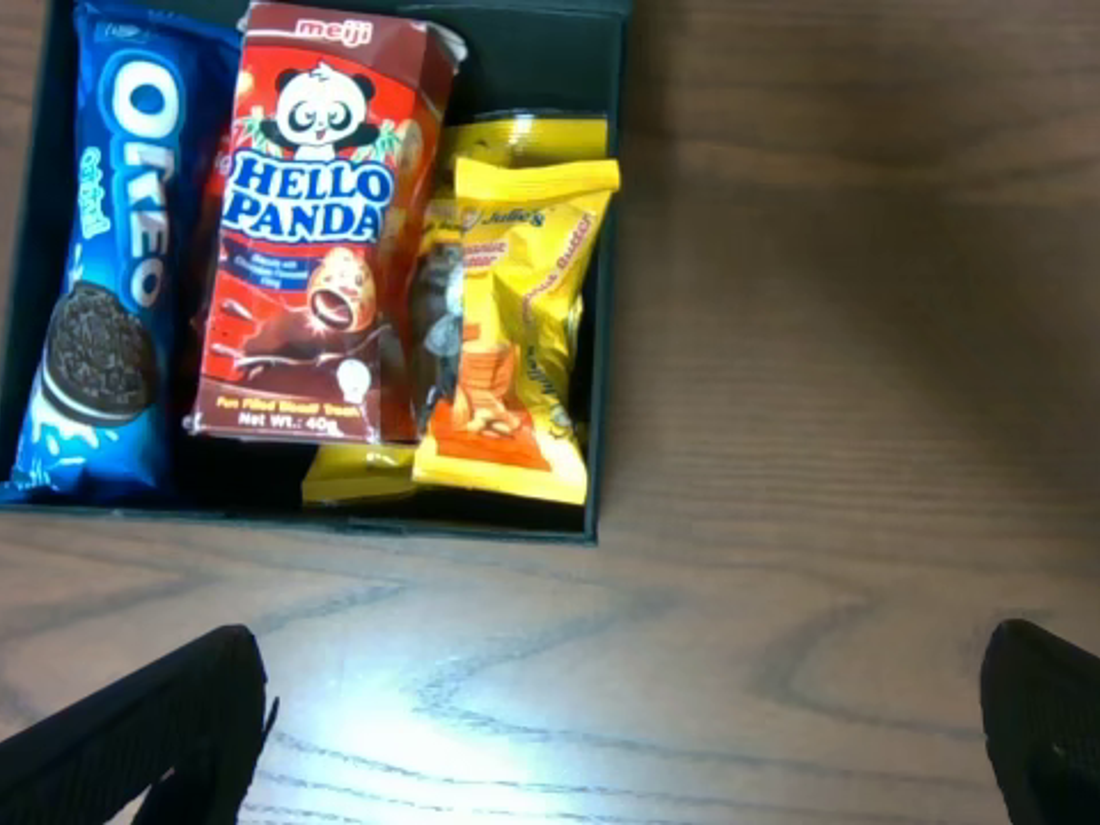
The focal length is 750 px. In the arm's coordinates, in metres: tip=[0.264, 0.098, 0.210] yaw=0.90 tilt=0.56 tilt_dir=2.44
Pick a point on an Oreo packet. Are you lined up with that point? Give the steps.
Oreo packet: pixel (156, 58)
Going straight down, the gripper lands at: (601, 558)
Error right in the picture ≈ -0.153 m
Error up in the picture ≈ 0.171 m
Picture right, in the arm's axes = (cos(yaw), sin(yaw)) = (cos(0.90), sin(0.90)) = (0.622, 0.783)
Picture up, in the arm's axes = (-sin(yaw), cos(yaw)) = (-0.783, 0.622)
Move = error right * picture right + error up * picture up = -0.153 * (0.622, 0.783) + 0.171 * (-0.783, 0.622) = (-0.229, -0.013) m
Goal = tip + move = (0.264, 0.098) + (-0.229, -0.013) = (0.035, 0.085) m
Distance to move = sqrt((-0.229)^2 + (-0.013)^2) = 0.229 m
Lined up (within 0.02 m)? 0.229 >= 0.02, so no
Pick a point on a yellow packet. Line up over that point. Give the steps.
Yellow packet: pixel (498, 445)
Going straight down, the gripper lands at: (601, 558)
Error right in the picture ≈ -0.034 m
Error up in the picture ≈ 0.042 m
Picture right, in the arm's axes = (cos(yaw), sin(yaw)) = (cos(0.90), sin(0.90)) = (0.622, 0.783)
Picture up, in the arm's axes = (-sin(yaw), cos(yaw)) = (-0.783, 0.622)
Move = error right * picture right + error up * picture up = -0.034 * (0.622, 0.783) + 0.042 * (-0.783, 0.622) = (-0.054, 0.000) m
Goal = tip + move = (0.264, 0.098) + (-0.054, 0.000) = (0.210, 0.098) m
Distance to move = sqrt((-0.054)^2 + 0.000^2) = 0.054 m
Lined up to begin with (within 0.02 m)? 0.054 >= 0.02, so no
